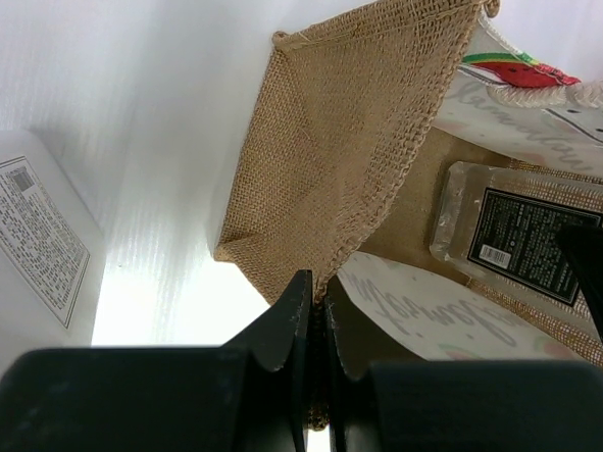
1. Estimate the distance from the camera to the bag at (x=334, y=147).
0.172 meters
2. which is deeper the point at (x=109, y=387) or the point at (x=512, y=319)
the point at (x=512, y=319)
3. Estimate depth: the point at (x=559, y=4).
0.305 meters
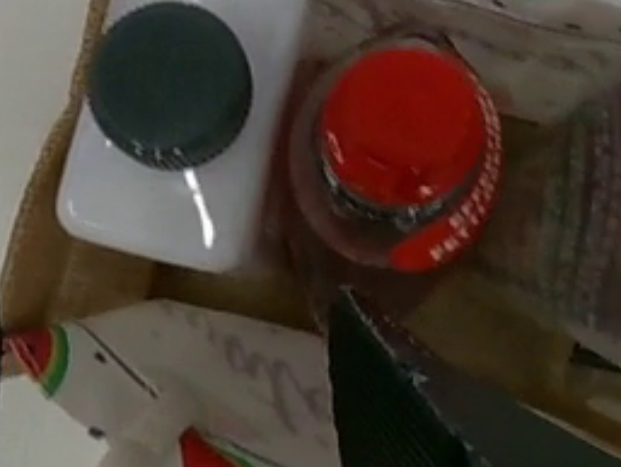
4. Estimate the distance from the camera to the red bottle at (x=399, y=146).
0.165 meters
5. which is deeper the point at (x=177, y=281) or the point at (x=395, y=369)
the point at (x=177, y=281)
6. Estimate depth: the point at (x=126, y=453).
0.216 meters
